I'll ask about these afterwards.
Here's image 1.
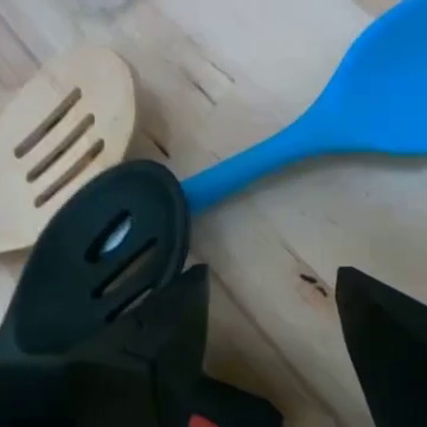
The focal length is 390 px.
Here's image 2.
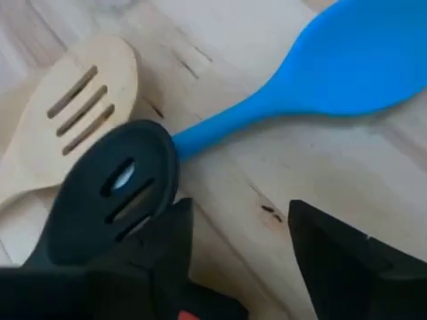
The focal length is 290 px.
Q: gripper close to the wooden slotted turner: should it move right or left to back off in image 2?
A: Right.
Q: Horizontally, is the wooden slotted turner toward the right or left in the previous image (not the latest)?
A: Left.
